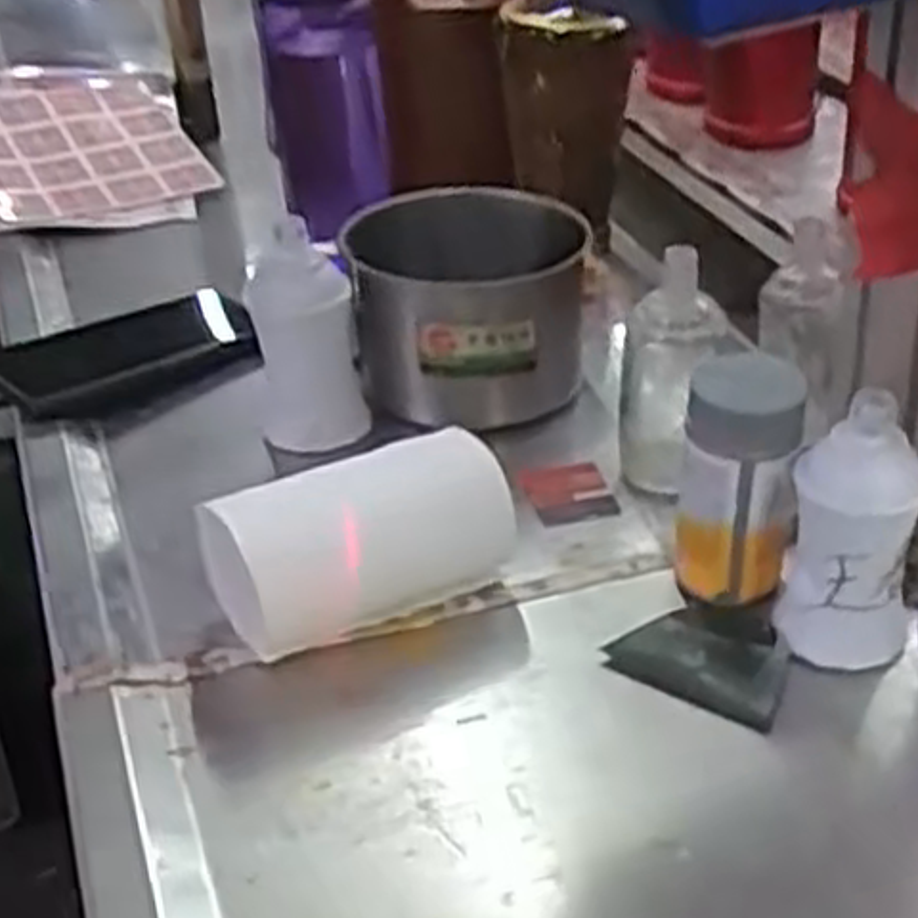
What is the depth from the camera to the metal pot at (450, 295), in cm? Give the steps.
Edge pixels: (338, 248), (591, 248)
Physical size across the line of sight ≈ 14.8 cm
Size in the image = 591 - 338 = 253 px
Focal length ≈ 1330 px
Depth = focal length × physical size / size in the image = 1330 × 14.8 / 253 = 77.8 cm
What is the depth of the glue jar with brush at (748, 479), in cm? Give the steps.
Edge pixels: (751, 350), (724, 607)
Physical size across the line of sight ≈ 11.8 cm
Size in the image = √((751 - 724)² + (607 - 350)²) = 258 px
Depth = focal length × physical size / size in the image = 1330 × 11.8 / 258 = 60.8 cm
